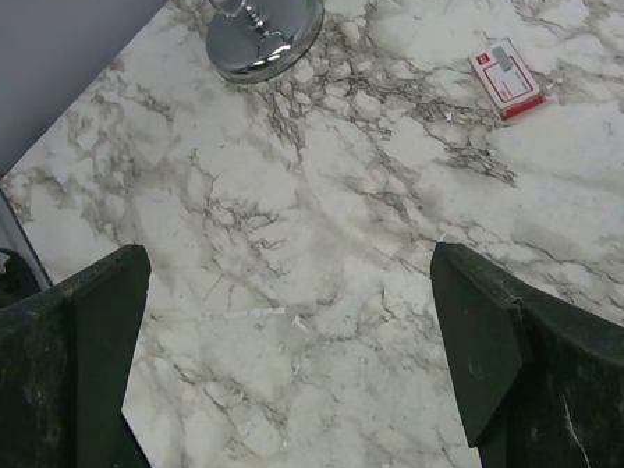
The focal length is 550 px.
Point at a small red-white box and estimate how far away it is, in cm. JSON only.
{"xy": [511, 85], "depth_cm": 45.7}
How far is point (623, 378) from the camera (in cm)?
6.1
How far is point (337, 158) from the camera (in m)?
0.517
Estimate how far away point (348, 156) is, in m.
0.513
